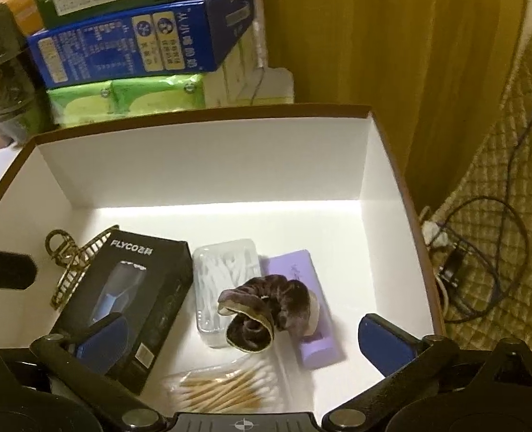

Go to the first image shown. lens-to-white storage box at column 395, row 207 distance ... 233 millimetres
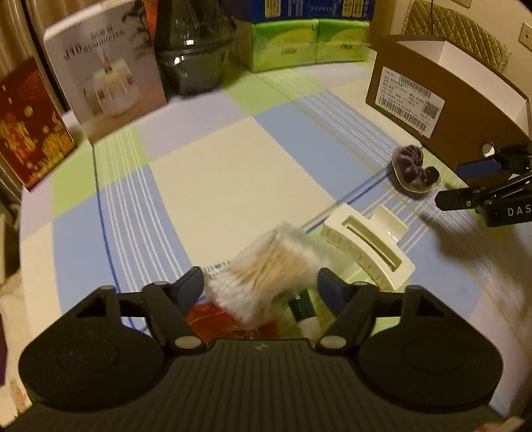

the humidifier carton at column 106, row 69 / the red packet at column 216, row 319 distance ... 310 millimetres
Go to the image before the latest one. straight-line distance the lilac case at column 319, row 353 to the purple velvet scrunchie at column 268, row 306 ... 58 millimetres
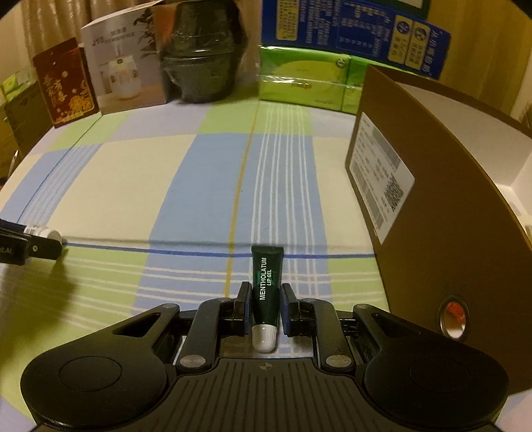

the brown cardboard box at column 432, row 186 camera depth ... 110 millimetres
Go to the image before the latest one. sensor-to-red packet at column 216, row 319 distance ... 164 millimetres
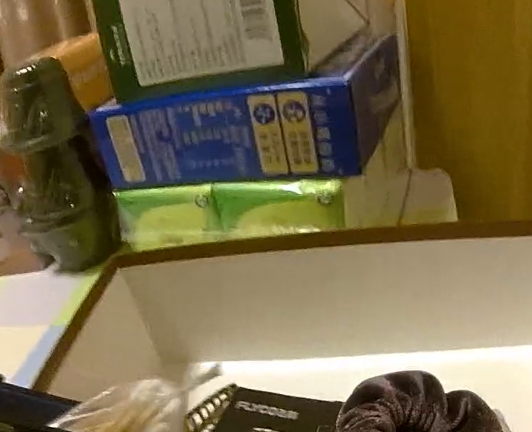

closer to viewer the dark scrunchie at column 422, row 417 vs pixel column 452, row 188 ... the dark scrunchie at column 422, row 417
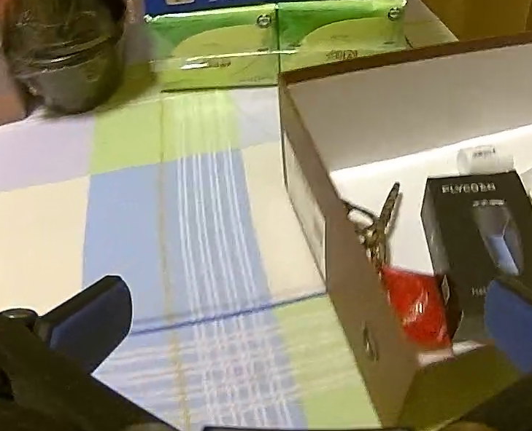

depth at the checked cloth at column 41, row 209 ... 467 millimetres
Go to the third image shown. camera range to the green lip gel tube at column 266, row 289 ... 141 millimetres
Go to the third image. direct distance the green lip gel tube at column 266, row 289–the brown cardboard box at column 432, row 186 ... 110 millimetres
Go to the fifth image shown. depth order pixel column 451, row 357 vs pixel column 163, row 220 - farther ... pixel column 163, row 220
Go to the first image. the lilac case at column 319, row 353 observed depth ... 236 millimetres
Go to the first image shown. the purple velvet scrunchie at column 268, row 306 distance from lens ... 218 millimetres
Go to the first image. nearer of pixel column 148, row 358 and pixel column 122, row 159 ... pixel column 148, row 358
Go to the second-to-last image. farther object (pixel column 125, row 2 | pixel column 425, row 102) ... pixel column 425, row 102
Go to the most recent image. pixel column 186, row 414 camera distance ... 343 millimetres
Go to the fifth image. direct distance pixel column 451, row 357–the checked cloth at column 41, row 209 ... 377 millimetres
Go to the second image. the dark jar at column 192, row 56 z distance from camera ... 276 millimetres
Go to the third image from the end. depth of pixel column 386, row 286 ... 166 millimetres
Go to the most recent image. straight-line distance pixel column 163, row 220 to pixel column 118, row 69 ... 199 millimetres
